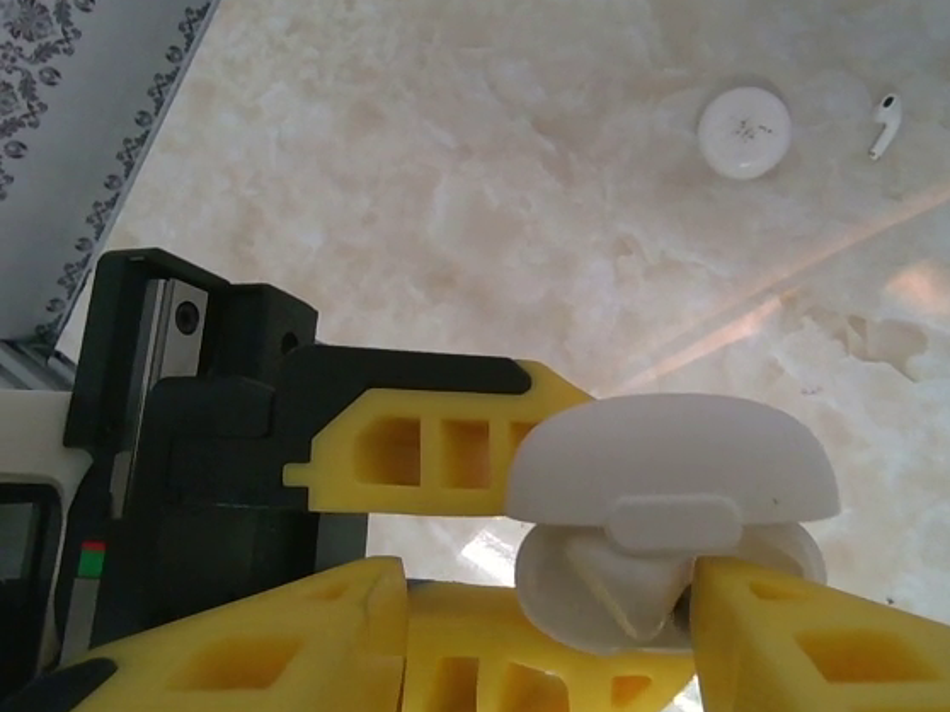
Measure the width of the round white disc-like case at column 744, row 132 from the image. [centimeters] Number only. 5
distance from the white charging case at column 681, row 462 to the round white disc-like case at column 744, row 132? [centimeters] Number only. 31
Estimate the camera's range to the white charging case at column 681, row 462. [centimeters] Number only. 8
How far does the camera sit from the round white disc-like case at column 744, row 132? [centimeters] Number only. 36
